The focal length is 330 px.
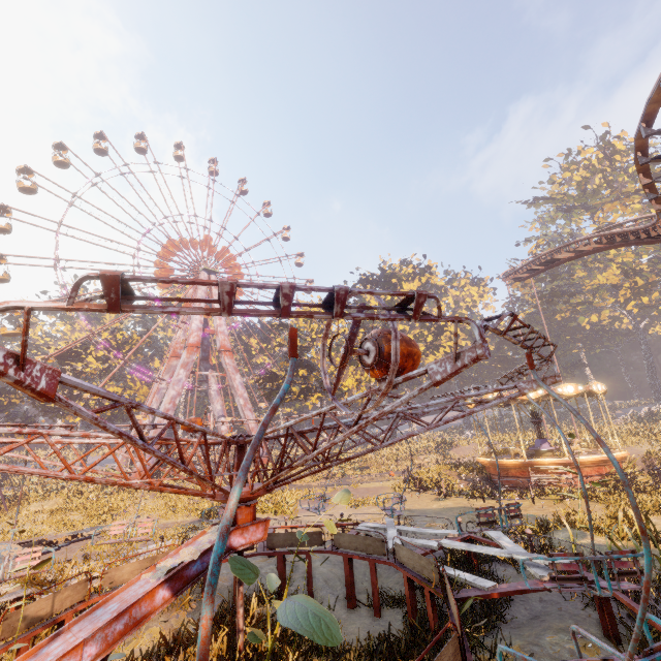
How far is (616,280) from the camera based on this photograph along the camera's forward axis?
4294cm

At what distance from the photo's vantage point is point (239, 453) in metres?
5.82

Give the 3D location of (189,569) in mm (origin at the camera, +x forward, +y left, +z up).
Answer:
(4570, 1950, -3306)

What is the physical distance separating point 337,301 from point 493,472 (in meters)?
22.7

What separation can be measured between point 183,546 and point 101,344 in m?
50.9

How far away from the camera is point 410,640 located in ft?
17.6

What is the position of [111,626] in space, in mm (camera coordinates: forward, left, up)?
(3809, 2529, -3410)

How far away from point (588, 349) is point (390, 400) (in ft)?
151

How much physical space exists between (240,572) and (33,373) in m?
2.53

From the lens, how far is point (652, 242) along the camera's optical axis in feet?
47.3

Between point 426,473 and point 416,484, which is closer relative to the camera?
point 416,484

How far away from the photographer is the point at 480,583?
561 centimetres

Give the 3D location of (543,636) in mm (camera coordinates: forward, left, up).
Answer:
(5527, -3567, -5121)

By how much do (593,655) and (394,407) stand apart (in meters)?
5.98

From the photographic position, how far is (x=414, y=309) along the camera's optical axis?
1.99 meters

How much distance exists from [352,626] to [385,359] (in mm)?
7364

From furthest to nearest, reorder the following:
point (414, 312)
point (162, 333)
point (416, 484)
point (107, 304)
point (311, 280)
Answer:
point (162, 333)
point (311, 280)
point (416, 484)
point (414, 312)
point (107, 304)

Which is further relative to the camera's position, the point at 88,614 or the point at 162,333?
the point at 162,333

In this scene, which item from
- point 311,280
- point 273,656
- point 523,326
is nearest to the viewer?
point 523,326

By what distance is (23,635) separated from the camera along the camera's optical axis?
5.26 m

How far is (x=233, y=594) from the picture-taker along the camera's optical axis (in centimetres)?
798

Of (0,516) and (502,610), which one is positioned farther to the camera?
(0,516)

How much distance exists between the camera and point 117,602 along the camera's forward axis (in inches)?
163
